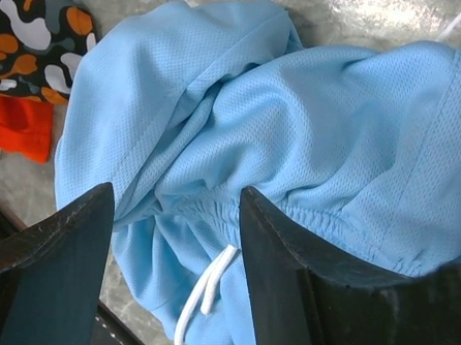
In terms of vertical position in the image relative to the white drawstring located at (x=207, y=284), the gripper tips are further up.
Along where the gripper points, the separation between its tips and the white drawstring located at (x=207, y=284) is 0.8 inches.
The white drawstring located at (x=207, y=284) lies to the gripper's right.
